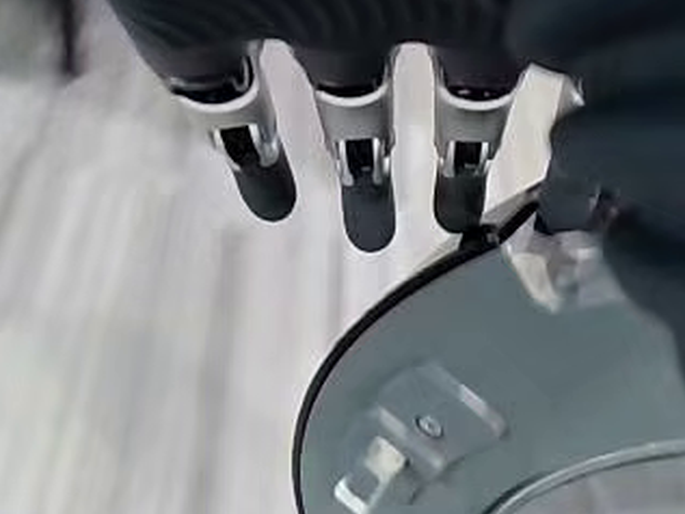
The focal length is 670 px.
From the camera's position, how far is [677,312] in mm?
69

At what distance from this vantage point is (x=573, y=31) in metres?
0.061

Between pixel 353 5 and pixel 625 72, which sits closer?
pixel 625 72

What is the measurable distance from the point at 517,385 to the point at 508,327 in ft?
0.055

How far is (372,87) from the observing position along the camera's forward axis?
0.135m

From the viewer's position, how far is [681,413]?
139mm

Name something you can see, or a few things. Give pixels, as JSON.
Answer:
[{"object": "door", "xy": [413, 493]}]

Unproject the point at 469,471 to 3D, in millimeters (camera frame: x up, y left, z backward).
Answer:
(-55, -32, -165)

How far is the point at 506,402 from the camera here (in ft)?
0.490

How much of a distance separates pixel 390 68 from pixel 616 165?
0.076 meters

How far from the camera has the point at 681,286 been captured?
6.6cm

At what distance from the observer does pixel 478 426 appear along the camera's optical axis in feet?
0.512

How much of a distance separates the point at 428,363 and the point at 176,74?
0.078 m

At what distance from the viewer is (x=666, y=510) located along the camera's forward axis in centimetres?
14.7

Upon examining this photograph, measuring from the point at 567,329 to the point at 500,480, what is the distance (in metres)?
0.052

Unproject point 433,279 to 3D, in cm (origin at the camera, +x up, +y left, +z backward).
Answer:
(-0.5, -2.0, -14.7)
